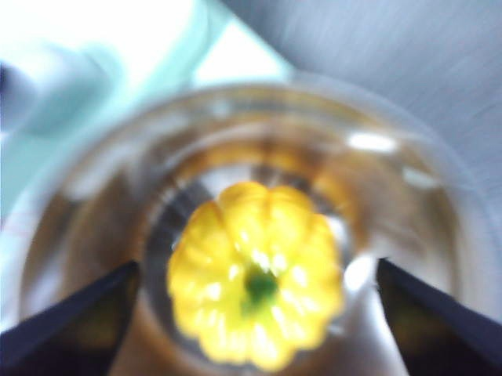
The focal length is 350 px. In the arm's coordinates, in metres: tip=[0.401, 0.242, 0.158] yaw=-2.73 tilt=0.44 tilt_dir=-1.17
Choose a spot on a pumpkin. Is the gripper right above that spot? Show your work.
Pumpkin: pixel (257, 301)
Spot straight below the gripper: (259, 265)
Gap right in the picture ~ -0.001 m
Gap up in the picture ~ -0.016 m
Picture right, in the arm's axes = (cos(yaw), sin(yaw)) = (cos(-2.73), sin(-2.73)) = (-0.916, -0.400)
Picture up, in the arm's axes = (-sin(yaw), cos(yaw)) = (0.400, -0.916)
Move = gap right * picture right + gap up * picture up = -0.001 * (-0.916, -0.400) + (-0.016) * (0.400, -0.916) = (-0.005, 0.015) m
Goal = tip + move = (0.401, 0.242) + (-0.005, 0.015) = (0.396, 0.257) m
Distance to move = sqrt((-0.005)**2 + 0.015**2) = 0.016 m
Lined up (within 0.02 m)? 0.016 < 0.02, so yes
